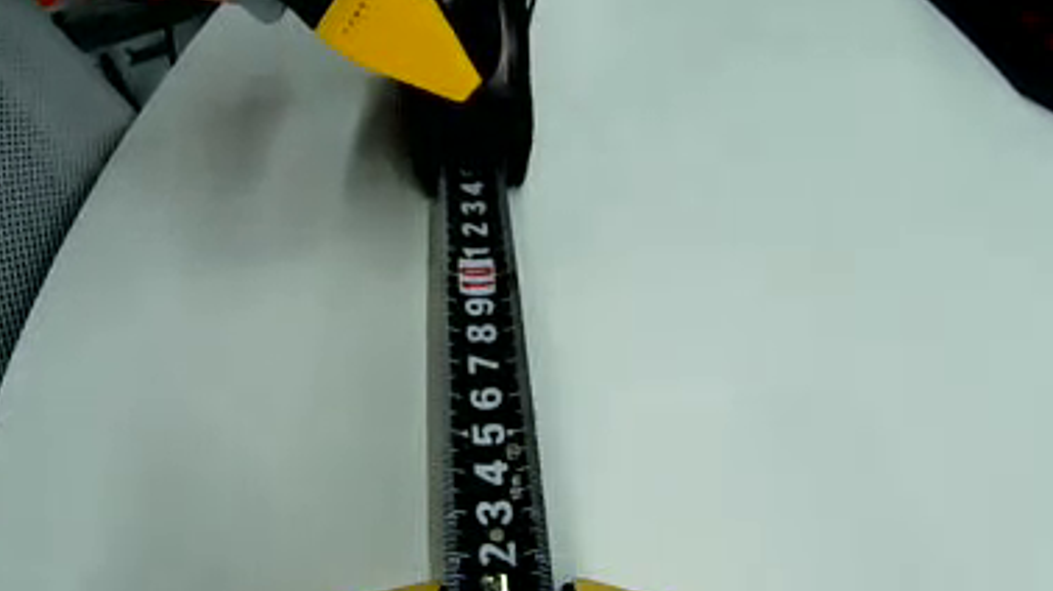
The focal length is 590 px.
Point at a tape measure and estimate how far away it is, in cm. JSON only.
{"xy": [488, 475], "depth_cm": 12.4}
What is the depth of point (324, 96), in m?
0.260
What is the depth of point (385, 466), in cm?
14.9
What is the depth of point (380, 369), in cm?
16.7
